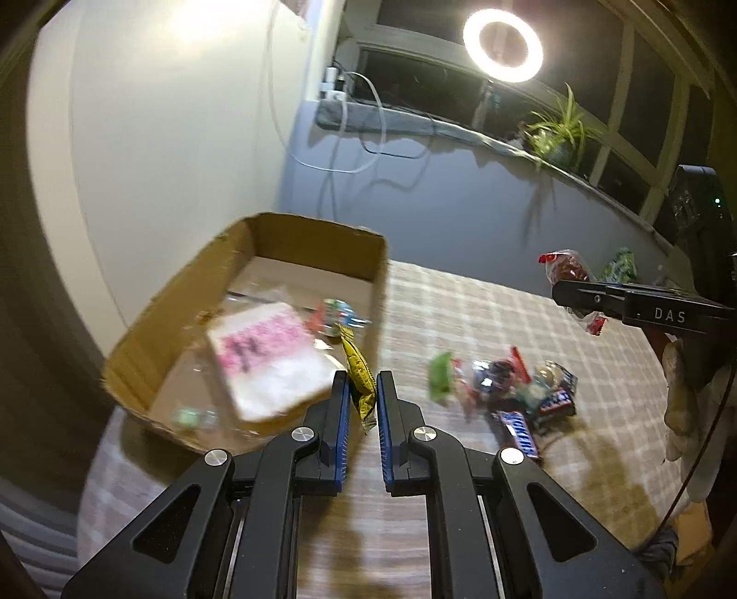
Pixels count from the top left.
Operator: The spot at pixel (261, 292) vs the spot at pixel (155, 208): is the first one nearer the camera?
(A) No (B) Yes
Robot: (A)
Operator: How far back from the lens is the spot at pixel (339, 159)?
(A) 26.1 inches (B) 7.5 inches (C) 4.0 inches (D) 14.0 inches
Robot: (A)
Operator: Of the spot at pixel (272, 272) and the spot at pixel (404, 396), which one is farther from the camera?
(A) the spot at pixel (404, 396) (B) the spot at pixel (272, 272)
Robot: (B)
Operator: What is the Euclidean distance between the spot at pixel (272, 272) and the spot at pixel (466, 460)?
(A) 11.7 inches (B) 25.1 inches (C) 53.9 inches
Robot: (A)
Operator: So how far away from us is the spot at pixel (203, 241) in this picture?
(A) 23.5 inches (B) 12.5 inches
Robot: (B)
